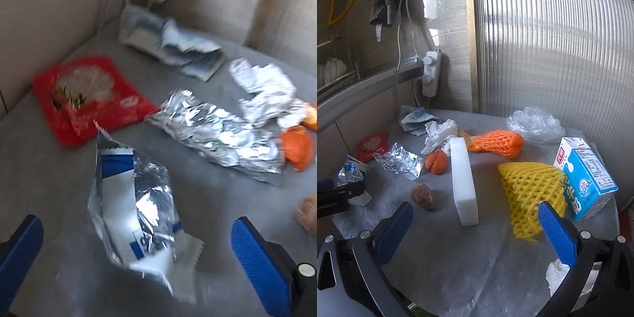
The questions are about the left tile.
Q1. Straight-line distance, the blue-and-silver wrapper at (136, 211) to the red packet at (89, 98)? (in inches)
A1. Around 4.8 in, point to point.

Q2. Straight-line distance, point (38, 123) to the grey table mat at (211, 309)? (in inches)
A2. Around 7.5 in, point to point.

Q3. Straight-line distance, point (16, 122) to point (80, 43)? (in inches)
A3. Around 6.2 in, point to point.

Q4. Straight-line distance, point (251, 304) to point (185, 304)? (in inches)
A4. Around 1.7 in, point to point.

